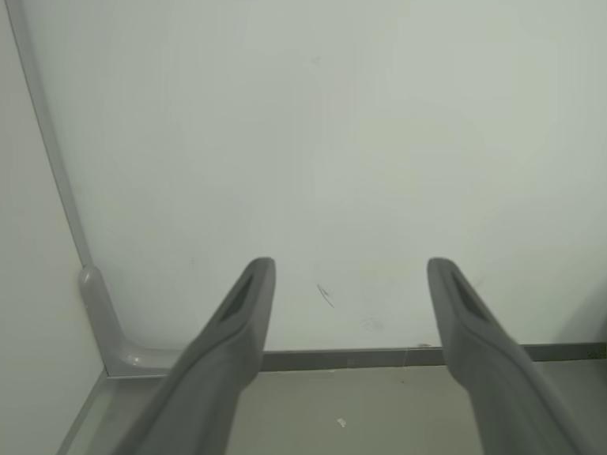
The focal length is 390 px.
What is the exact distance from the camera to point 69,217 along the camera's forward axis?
1.756 feet

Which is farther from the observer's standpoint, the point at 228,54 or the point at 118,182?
the point at 118,182

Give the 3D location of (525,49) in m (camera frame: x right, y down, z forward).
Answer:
(0.268, -0.218, 0.432)

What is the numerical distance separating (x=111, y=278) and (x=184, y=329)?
137 millimetres

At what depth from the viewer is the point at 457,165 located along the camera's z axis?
514mm

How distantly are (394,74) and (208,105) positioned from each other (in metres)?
0.230

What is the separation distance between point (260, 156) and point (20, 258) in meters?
0.287

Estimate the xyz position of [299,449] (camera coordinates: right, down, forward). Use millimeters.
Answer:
(-5, 331, 588)

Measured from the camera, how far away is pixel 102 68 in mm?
471

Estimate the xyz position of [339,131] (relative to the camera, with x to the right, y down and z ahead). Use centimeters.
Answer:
(4.7, -12.3, 49.7)

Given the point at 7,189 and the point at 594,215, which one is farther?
the point at 594,215

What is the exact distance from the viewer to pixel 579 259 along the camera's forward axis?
1.919 ft

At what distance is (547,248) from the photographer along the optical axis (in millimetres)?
577

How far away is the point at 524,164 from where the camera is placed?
50.8 cm

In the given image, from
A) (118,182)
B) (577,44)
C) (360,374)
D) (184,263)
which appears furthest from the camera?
(360,374)

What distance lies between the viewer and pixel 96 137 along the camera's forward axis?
51.2 centimetres

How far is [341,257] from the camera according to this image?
596 millimetres

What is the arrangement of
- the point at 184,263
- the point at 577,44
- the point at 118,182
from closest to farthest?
the point at 577,44
the point at 118,182
the point at 184,263

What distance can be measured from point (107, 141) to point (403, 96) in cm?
37.4

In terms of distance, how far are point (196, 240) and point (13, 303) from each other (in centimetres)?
21.6

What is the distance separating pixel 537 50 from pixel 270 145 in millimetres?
353

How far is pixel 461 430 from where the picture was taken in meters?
0.601

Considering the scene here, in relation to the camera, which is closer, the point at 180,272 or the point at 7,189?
the point at 7,189
